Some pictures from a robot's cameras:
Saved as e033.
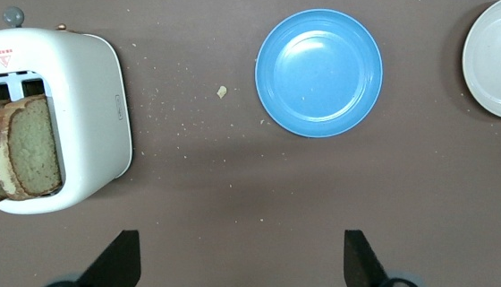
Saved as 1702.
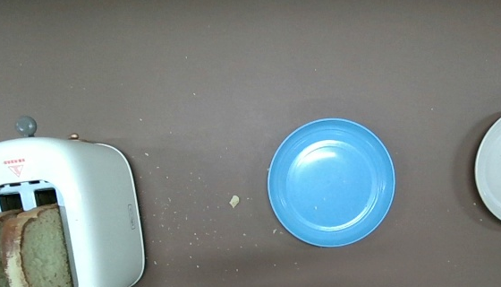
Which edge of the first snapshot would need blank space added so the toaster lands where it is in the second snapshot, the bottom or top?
top
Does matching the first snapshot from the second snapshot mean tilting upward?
no
